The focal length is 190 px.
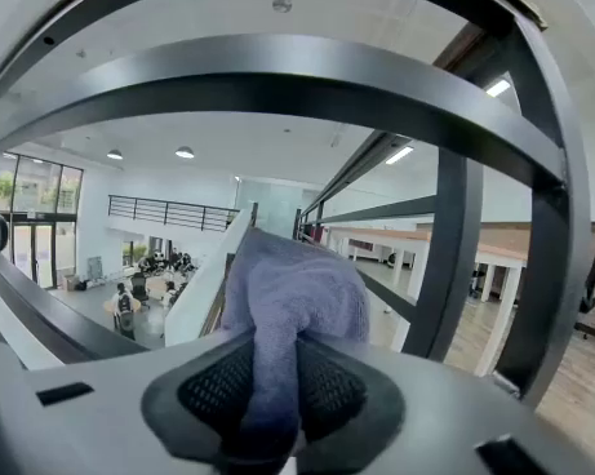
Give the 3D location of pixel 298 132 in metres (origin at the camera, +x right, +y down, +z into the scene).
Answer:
(0.090, -3.179, 5.478)

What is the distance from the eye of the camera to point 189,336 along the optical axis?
252.2 cm

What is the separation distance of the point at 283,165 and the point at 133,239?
823.6 centimetres

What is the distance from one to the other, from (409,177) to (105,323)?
10.411 metres

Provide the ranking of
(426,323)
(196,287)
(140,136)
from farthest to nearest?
(140,136)
(196,287)
(426,323)

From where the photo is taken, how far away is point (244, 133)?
5655mm

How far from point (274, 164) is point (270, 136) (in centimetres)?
96.1

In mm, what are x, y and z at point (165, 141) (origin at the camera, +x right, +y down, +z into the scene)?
(-4522, -3400, 5460)

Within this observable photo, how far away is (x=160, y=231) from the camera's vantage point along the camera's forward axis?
6.009 meters

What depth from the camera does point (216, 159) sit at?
5.887 metres

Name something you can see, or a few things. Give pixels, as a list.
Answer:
- cloth [291, 298]
- handrail [248, 71]

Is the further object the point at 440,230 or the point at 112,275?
the point at 112,275

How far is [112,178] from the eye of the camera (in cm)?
577.6

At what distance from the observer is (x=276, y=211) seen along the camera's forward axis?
7773mm

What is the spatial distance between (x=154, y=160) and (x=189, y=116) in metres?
2.533

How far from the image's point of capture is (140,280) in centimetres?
511.7

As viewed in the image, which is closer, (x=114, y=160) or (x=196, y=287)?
(x=196, y=287)

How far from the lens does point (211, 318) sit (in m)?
3.398
